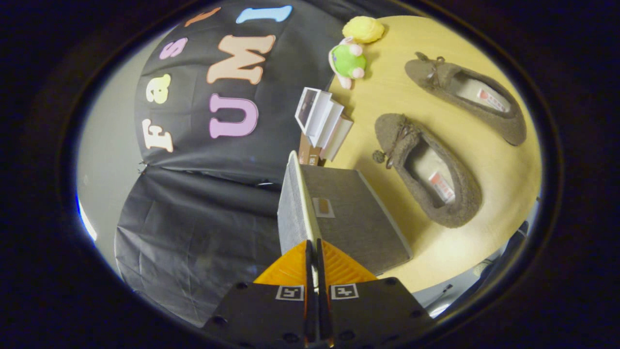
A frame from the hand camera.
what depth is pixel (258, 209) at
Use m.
About 0.929m
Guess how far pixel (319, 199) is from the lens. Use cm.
About 23.9cm
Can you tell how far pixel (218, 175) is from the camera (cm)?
About 100.9cm
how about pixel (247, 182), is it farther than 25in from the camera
Yes
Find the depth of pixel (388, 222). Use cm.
About 24.2cm
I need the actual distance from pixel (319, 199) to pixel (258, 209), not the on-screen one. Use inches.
About 31.2in
